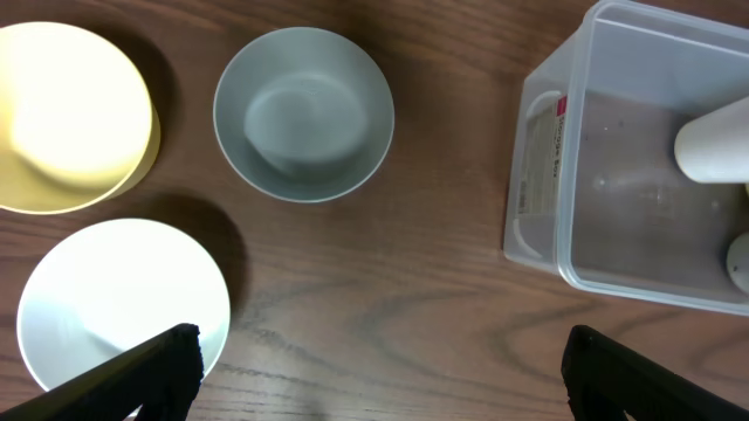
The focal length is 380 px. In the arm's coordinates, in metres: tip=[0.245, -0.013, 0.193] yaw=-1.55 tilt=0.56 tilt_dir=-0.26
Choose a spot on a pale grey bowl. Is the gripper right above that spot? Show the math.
Pale grey bowl: pixel (306, 111)
Where the gripper would land: (330, 274)
Error right in the image ≈ -0.022 m
Error up in the image ≈ 0.127 m
Image right, in the arm's axes = (cos(yaw), sin(yaw)) = (cos(-1.55), sin(-1.55)) = (0.021, -1.000)
Image up, in the arm's axes = (-sin(yaw), cos(yaw)) = (1.000, 0.021)
Move = error right × image right + error up × image up = -0.022 × (0.021, -1.000) + 0.127 × (1.000, 0.021) = (0.127, 0.025) m
Target = tip + move = (0.245, -0.013) + (0.127, 0.025) = (0.372, 0.012) m
Length of the move = √(0.127² + 0.025²) = 0.129 m
Lined up (within 0.02 m)? 0.129 ≥ 0.02, so no
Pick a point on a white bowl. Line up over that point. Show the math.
White bowl: pixel (125, 281)
Where the gripper would land: (330, 274)
Error right in the image ≈ -0.147 m
Error up in the image ≈ -0.004 m
Image right, in the arm's axes = (cos(yaw), sin(yaw)) = (cos(-1.55), sin(-1.55)) = (0.021, -1.000)
Image up, in the arm's axes = (-sin(yaw), cos(yaw)) = (1.000, 0.021)
Move = error right × image right + error up × image up = -0.147 × (0.021, -1.000) + (-0.004) × (1.000, 0.021) = (-0.007, 0.147) m
Target = tip + move = (0.245, -0.013) + (-0.007, 0.147) = (0.238, 0.134) m
Length of the move = √((-0.007)² + 0.147²) = 0.147 m
Lined up before moving (within 0.02 m)? 0.147 ≥ 0.02, so no
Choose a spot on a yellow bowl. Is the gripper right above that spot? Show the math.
Yellow bowl: pixel (78, 121)
Where the gripper would land: (330, 274)
Error right in the image ≈ -0.185 m
Error up in the image ≈ 0.112 m
Image right, in the arm's axes = (cos(yaw), sin(yaw)) = (cos(-1.55), sin(-1.55)) = (0.021, -1.000)
Image up, in the arm's axes = (-sin(yaw), cos(yaw)) = (1.000, 0.021)
Move = error right × image right + error up × image up = -0.185 × (0.021, -1.000) + 0.112 × (1.000, 0.021) = (0.108, 0.187) m
Target = tip + move = (0.245, -0.013) + (0.108, 0.187) = (0.353, 0.174) m
Length of the move = √(0.108² + 0.187²) = 0.216 m
Lined up (within 0.02 m)? 0.216 ≥ 0.02, so no
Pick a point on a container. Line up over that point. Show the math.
Container: pixel (614, 223)
Where the gripper would land: (330, 274)
Error right in the image ≈ 0.250 m
Error up in the image ≈ 0.044 m
Image right, in the arm's axes = (cos(yaw), sin(yaw)) = (cos(-1.55), sin(-1.55)) = (0.021, -1.000)
Image up, in the arm's axes = (-sin(yaw), cos(yaw)) = (1.000, 0.021)
Move = error right × image right + error up × image up = 0.250 × (0.021, -1.000) + 0.044 × (1.000, 0.021) = (0.049, -0.249) m
Target = tip + move = (0.245, -0.013) + (0.049, -0.249) = (0.294, -0.262) m
Length of the move = √(0.049² + (-0.249)²) = 0.254 m
Lined up before moving (within 0.02 m)? 0.254 ≥ 0.02, so no
